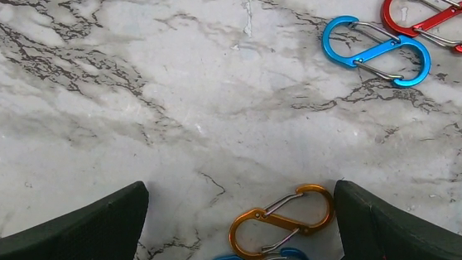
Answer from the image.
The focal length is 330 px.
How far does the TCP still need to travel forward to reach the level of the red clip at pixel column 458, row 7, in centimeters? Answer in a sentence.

The approach-axis offset between the TCP and the red clip at pixel column 458, row 7 is 6cm.

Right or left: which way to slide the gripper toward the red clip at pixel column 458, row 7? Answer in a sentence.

The red clip at pixel column 458, row 7 lies to the gripper's right.

